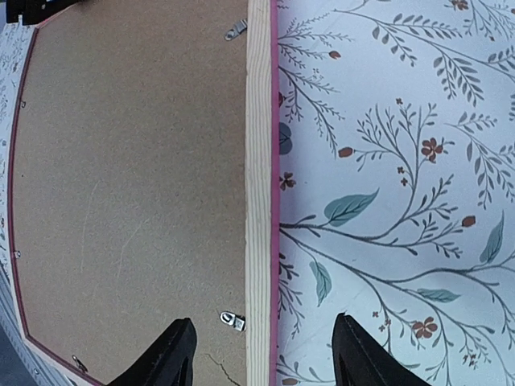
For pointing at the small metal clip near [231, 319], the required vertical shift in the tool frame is down.
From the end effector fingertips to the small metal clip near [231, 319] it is 7.0 centimeters.
